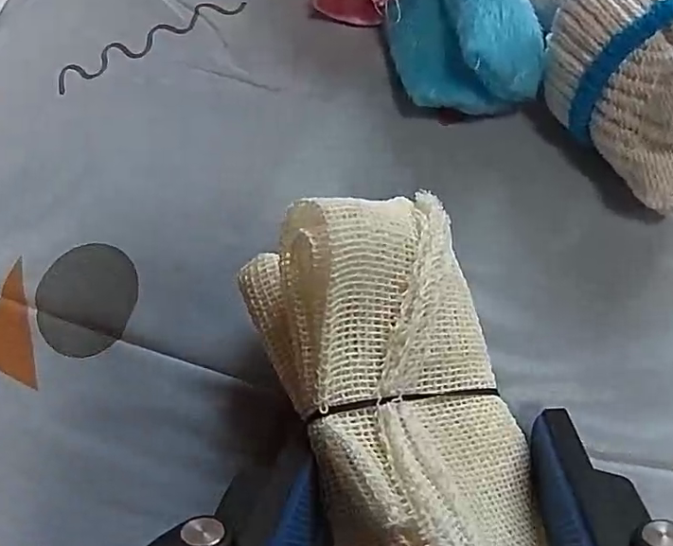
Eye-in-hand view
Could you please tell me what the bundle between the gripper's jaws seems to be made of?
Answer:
It seems to be made of a loosely woven, mesh-like fabric.
camera to the spot seen at [663, 91] distance pls
Measure in centimetres. A rough figure will do.
Answer:
about 11 centimeters
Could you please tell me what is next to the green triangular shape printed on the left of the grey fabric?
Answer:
The shape is orange, beside a dark grey oval.
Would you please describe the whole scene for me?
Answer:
A folded cream mesh cloth, tied with a thin dark band, sits between the blue and black jaws of a gripper. It is over a grey fabric surface printed with shapes and a wavy line. Near the top are a fluffy blue item, a beige ribbed item with a blue stripe, and part of something pinkish-red.
